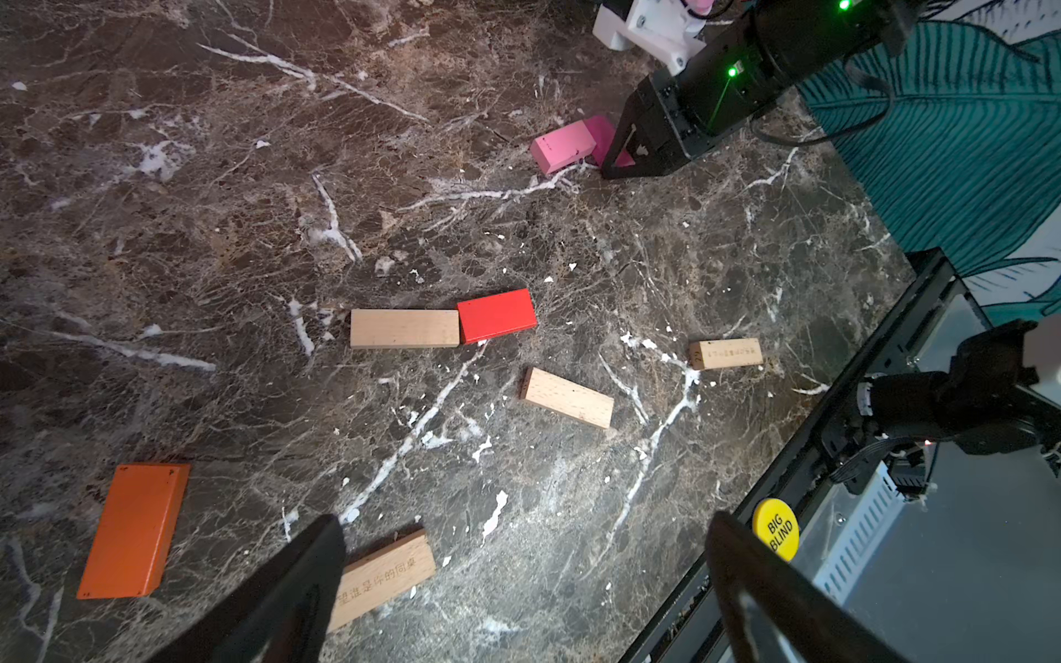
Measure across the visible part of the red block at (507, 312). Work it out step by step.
Real span ≈ 5.9 cm
Opposite edges: (461, 323), (533, 307)
Span in the image = √((533 − 461)² + (323 − 307)²) = 74 px
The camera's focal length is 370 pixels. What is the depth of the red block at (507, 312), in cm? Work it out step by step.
Depth = focal length × real span / span in the image = 370 × 5.9 / 74 = 29.5 cm
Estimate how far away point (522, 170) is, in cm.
34.8
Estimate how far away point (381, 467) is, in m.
0.26
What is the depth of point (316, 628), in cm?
8.4
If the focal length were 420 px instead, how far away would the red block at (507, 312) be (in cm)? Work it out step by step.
Depth = focal length × real span / span in the image = 420 × 5.9 / 74 = 33.5 cm
